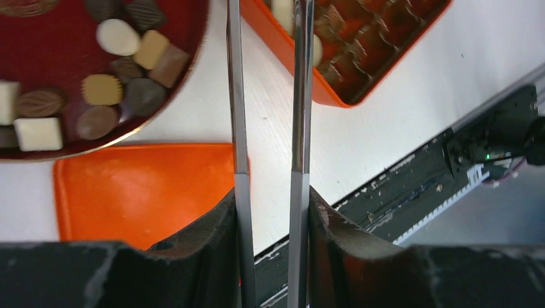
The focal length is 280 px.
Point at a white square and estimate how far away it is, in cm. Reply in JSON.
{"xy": [38, 131], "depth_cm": 23.1}
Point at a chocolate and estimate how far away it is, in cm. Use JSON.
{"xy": [99, 119], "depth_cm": 24.4}
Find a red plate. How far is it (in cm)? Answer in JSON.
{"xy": [51, 52], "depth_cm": 23.5}
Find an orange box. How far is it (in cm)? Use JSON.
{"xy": [258, 16], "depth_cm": 25.4}
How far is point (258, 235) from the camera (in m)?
0.352
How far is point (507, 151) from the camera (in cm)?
41.3
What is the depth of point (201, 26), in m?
0.254
